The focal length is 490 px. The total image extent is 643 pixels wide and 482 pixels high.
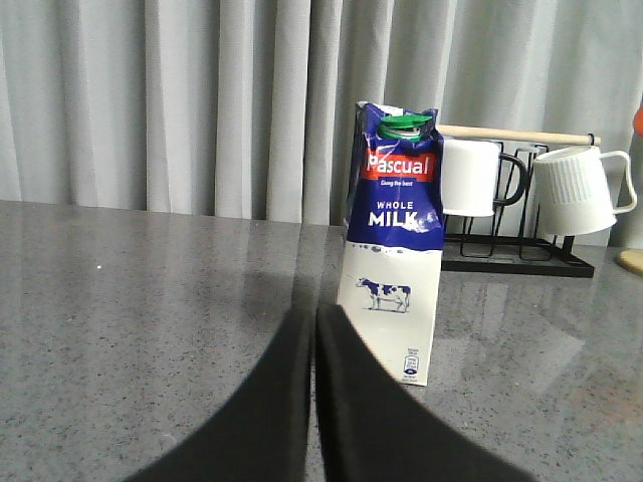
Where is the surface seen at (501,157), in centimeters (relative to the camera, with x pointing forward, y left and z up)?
(60.7, -22.0, 7.5)

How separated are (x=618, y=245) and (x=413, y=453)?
2.877 ft

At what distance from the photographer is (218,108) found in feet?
2.441

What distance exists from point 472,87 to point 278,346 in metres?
0.741

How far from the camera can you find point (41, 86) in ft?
2.437

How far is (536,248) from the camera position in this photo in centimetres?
72.0

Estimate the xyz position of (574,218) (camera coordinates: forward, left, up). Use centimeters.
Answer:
(61.0, -31.0, 0.0)

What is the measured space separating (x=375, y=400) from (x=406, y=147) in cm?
26.8

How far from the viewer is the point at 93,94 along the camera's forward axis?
72.8cm

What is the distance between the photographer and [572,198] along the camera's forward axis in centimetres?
60.5

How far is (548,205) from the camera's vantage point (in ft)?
2.073

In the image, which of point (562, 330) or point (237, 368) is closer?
point (237, 368)

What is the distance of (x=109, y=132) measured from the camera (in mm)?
751

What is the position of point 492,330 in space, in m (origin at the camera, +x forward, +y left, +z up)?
(0.471, -0.162, -0.107)

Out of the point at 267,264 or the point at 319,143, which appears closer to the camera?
the point at 267,264

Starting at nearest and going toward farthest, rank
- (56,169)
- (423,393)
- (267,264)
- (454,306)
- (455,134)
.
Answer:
(423,393), (454,306), (267,264), (455,134), (56,169)

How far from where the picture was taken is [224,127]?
2.454 feet

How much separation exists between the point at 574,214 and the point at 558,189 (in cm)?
3.6

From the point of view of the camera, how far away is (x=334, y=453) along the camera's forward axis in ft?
0.239

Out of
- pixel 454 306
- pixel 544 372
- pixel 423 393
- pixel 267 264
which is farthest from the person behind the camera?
pixel 267 264

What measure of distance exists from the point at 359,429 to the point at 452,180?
0.542 m

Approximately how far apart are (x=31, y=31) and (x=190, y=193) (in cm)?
32.1

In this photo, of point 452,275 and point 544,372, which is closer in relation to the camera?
point 544,372
